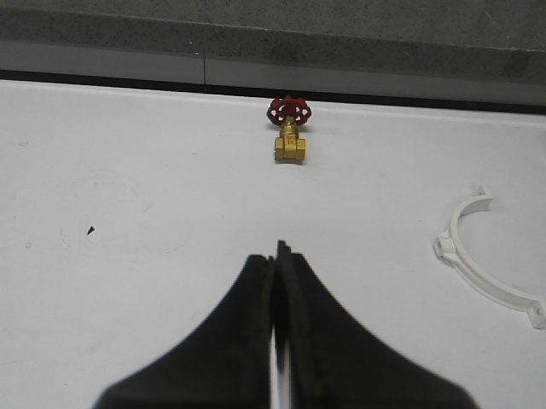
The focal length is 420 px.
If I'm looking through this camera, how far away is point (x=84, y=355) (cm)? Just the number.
31.2

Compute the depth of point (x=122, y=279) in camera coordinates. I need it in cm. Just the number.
35.7

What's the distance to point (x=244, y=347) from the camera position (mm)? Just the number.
73

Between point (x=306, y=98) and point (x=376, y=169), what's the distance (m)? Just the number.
0.151

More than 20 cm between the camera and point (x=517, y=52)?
yes

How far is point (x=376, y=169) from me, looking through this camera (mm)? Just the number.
478

